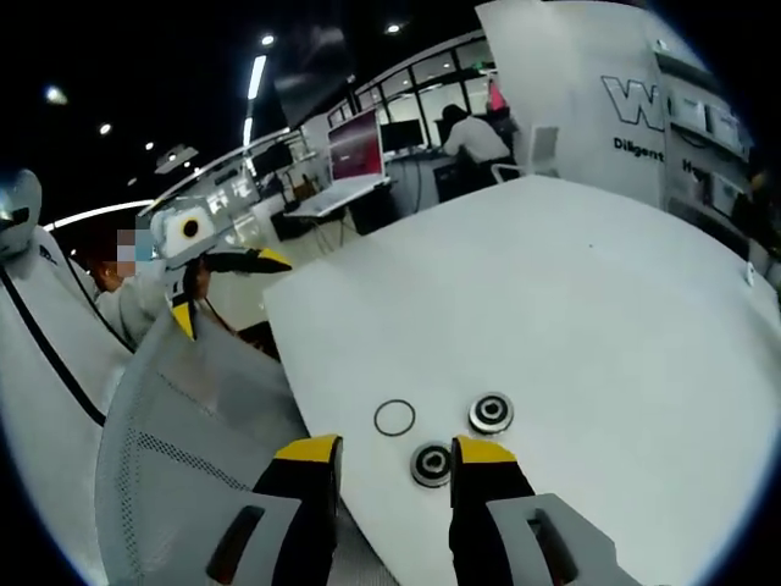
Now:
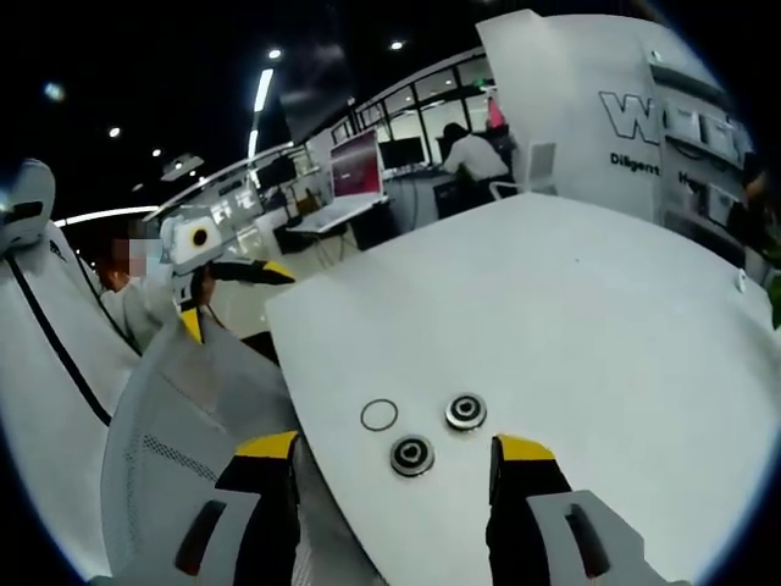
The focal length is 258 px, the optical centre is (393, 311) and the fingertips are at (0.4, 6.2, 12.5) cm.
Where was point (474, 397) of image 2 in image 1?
[500, 397]
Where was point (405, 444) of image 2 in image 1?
[427, 453]
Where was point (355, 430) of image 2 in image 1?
[369, 434]
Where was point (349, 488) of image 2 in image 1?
[365, 501]
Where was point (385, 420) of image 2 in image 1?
[401, 424]
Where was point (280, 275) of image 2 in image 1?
[276, 262]
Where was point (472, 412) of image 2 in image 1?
[499, 414]
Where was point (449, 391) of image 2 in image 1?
[470, 390]
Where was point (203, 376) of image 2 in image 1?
[197, 373]
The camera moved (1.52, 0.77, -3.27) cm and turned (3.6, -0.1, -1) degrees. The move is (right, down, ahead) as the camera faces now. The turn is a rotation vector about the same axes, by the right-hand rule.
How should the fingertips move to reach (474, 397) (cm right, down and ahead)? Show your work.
Same point in image 1: (500, 397)
Lens distortion: too large to triangulate
Estimated depth ≈ 24.5 cm
Right of the camera ≈ 8.3 cm
Down from the camera ≈ 8.8 cm
From the fingertips = (right, down, depth) − fingertips = (8.3, 8.8, 24.5) − (0.4, 6.2, 12.5) = (7.9, 2.6, 12.0) cm
Would closing now pinch that exact spot? no
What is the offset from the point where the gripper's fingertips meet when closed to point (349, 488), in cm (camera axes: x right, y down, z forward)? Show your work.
Same point in image 1: (365, 501)
Lens distortion: too large to triangulate
Estimated depth ≈ 20.8 cm
Right of the camera ≈ -4.3 cm
Down from the camera ≈ 17.4 cm
From the fingertips = (right, down, depth) − fingertips = (-4.3, 17.4, 20.8) − (0.4, 6.2, 12.5) = (-4.7, 11.2, 8.3) cm
Would closing now pinch that exact spot? no
